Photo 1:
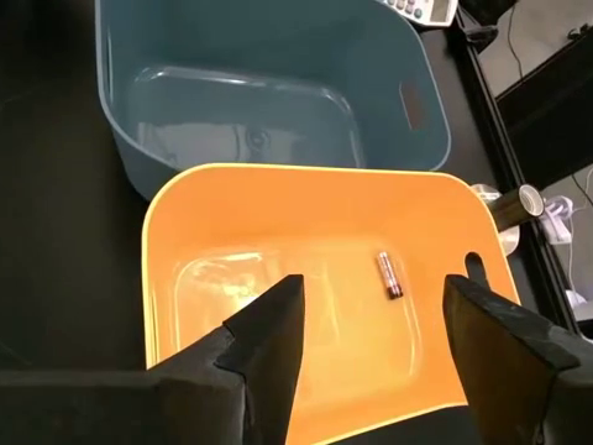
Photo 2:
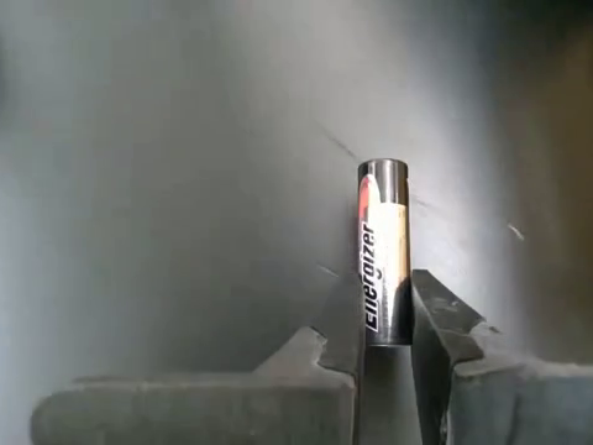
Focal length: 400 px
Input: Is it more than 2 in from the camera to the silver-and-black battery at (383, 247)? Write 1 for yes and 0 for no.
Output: 1
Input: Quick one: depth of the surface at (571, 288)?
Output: 4.7 in, roughly.
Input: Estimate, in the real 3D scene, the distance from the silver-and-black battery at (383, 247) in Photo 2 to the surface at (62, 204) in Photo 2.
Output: Looks like 4.4 in.
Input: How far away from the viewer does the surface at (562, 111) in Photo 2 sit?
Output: It's 5.3 in away.
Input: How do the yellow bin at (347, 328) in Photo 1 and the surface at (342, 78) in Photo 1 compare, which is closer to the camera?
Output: The yellow bin at (347, 328) in Photo 1 is closest.
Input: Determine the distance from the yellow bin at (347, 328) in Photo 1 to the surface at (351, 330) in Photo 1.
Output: ~0.2 in
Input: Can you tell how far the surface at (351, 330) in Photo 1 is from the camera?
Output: Looks like 14.8 in.
